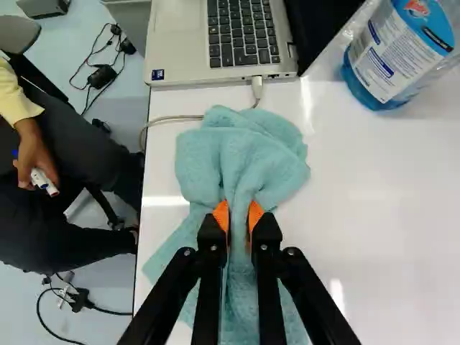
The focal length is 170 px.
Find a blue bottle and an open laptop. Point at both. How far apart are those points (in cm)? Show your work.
Blue bottle: at (399, 54), depth: about 17.5 cm
Open laptop: at (215, 43), depth: about 25.8 cm
Difference across the image: about 21.6 cm
Depth difference = 25.8 - 17.5 = 8.3 cm
Straight-line distance = sqrt(difference across the image^2 + depth difference^2) = sqrt(21.6^2 + 8.3^2) = 23.1 cm
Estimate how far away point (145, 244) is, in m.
0.203
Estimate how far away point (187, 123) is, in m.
0.241
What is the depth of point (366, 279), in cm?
19.1
